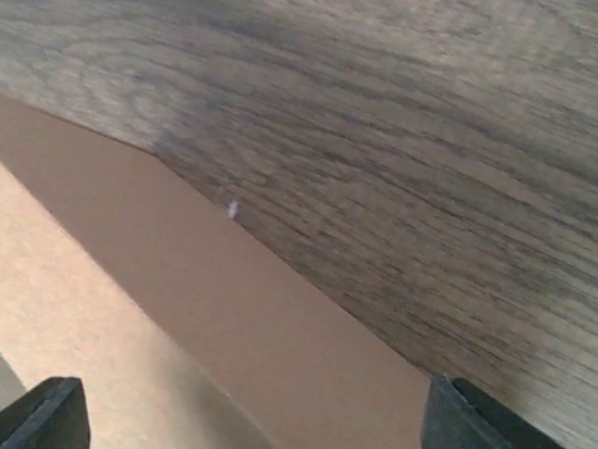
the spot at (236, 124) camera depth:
26.9 cm
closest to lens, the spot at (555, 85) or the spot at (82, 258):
The spot at (82, 258)
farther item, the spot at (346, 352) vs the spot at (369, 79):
The spot at (369, 79)
